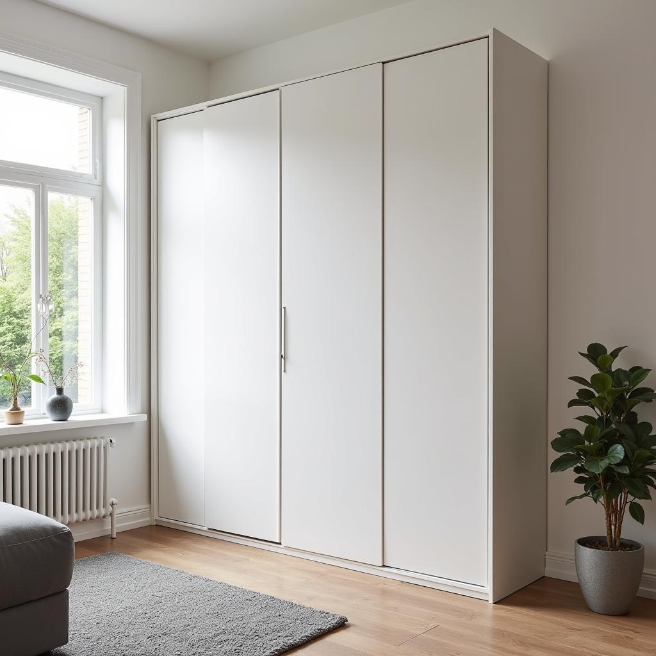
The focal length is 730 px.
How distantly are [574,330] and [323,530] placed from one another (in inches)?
60.5

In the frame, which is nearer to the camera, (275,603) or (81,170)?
(275,603)

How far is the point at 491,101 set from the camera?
3031 millimetres

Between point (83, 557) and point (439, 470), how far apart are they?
6.13 feet

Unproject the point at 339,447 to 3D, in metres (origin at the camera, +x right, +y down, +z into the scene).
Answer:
(0.05, 0.58, 3.53)

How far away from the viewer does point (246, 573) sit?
3410 mm

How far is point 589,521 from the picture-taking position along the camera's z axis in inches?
129

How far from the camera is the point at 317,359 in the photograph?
11.8 ft

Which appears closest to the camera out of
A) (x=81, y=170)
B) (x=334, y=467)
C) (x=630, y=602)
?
(x=630, y=602)

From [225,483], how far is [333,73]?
2.22m

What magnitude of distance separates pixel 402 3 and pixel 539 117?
105 cm

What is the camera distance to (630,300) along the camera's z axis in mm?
3174

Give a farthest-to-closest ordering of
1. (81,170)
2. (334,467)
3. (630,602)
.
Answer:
1. (81,170)
2. (334,467)
3. (630,602)

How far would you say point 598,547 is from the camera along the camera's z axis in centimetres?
305

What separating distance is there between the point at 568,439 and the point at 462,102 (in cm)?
149

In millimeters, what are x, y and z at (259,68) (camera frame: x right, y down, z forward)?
(-421, -1587, 4445)

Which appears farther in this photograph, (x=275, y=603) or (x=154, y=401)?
(x=154, y=401)

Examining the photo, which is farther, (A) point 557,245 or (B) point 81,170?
(B) point 81,170

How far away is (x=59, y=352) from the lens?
4.17m

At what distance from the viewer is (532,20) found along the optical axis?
134 inches

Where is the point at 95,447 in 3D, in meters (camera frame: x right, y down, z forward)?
(-1.29, 0.66, 4.02)

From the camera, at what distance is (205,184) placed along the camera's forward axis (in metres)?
4.08

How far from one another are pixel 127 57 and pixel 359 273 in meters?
2.01
